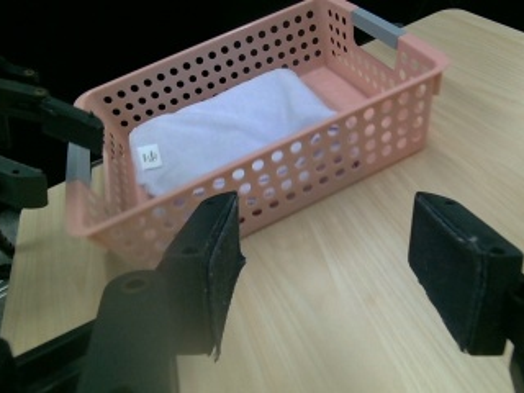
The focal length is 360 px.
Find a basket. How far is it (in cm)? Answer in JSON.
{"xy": [305, 159], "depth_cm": 26.8}
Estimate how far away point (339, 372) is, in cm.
21.6
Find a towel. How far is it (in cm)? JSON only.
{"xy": [189, 141], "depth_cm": 34.7}
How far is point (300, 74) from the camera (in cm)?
44.2
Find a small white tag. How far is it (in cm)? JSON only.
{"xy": [148, 151], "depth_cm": 35.1}
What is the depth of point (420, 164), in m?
0.312
